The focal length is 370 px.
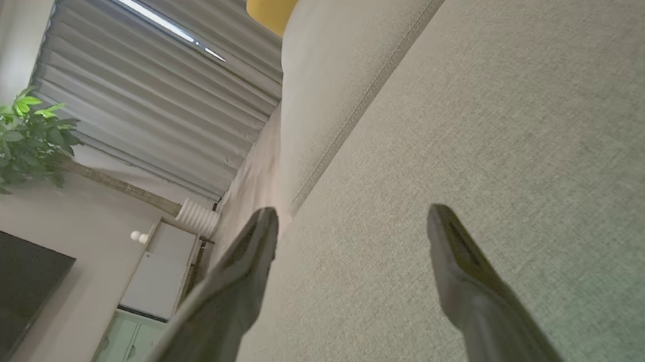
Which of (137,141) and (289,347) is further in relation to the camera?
(137,141)

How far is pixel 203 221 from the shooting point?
3.491 m

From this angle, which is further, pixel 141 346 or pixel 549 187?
pixel 141 346

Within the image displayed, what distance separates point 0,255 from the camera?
2.446 metres

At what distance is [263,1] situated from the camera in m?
2.628

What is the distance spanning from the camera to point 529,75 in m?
0.198

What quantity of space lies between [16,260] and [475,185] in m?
3.111

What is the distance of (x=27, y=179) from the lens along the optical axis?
10.393ft

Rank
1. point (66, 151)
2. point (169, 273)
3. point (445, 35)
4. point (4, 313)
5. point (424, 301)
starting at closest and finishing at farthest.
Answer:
point (424, 301) < point (445, 35) < point (4, 313) < point (169, 273) < point (66, 151)

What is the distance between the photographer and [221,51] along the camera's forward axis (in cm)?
358.3

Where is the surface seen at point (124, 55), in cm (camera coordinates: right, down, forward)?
(-182.3, -116.0, 355.3)

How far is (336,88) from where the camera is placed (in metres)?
0.640

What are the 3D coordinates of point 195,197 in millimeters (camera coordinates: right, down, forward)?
(-1393, 185, 4207)

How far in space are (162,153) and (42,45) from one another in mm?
1375

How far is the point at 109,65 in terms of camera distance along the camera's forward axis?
11.757ft

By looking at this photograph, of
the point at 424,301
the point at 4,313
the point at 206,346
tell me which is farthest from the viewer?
the point at 4,313

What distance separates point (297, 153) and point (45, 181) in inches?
135.53

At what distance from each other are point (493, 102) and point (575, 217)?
9.5 cm

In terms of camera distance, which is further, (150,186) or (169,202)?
(150,186)

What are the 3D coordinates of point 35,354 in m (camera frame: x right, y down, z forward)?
(-1.670, 1.009, 2.195)

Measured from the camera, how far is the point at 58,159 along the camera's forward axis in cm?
325.6

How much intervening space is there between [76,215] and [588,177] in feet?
12.132

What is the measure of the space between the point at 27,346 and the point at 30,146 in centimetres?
155.3
